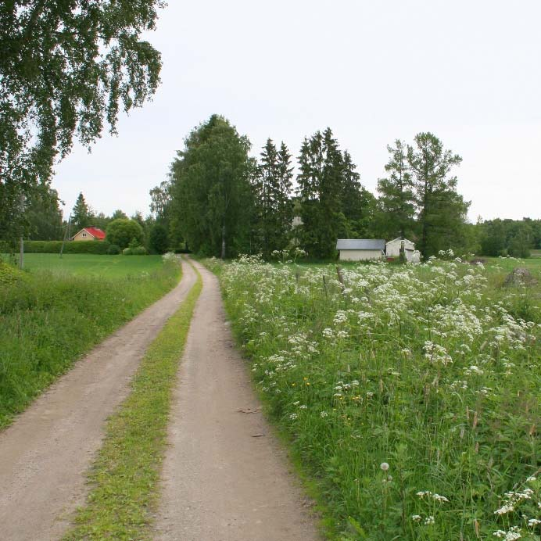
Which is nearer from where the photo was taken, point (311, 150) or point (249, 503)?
point (249, 503)

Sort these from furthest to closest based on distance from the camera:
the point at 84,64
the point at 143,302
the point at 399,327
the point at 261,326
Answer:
the point at 143,302, the point at 84,64, the point at 261,326, the point at 399,327

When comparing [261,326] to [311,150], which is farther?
[311,150]

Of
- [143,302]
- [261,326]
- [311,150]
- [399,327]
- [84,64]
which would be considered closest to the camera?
[399,327]

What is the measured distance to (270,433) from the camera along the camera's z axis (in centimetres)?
648

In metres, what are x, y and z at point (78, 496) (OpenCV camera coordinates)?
(-1.83, 2.16, 4.69)

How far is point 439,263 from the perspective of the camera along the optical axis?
1349 cm

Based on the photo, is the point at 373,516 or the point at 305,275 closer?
the point at 373,516

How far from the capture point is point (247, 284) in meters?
18.9

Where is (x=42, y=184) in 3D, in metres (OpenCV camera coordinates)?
(-6.21, -2.33, 13.43)

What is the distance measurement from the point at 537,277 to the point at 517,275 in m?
1.24

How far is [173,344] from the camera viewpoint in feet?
40.7

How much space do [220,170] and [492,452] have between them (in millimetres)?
57590

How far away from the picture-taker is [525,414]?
457 centimetres

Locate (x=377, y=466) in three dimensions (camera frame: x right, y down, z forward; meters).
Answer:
(1.00, 1.81, 4.56)

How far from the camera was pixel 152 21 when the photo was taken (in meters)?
14.2

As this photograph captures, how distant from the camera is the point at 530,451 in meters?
4.24

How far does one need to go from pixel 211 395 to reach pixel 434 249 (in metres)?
60.0

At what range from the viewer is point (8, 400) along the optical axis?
24.5 ft

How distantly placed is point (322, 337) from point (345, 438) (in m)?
3.39

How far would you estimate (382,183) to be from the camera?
224ft

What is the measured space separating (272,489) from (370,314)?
3.34m

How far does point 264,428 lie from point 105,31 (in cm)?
1156
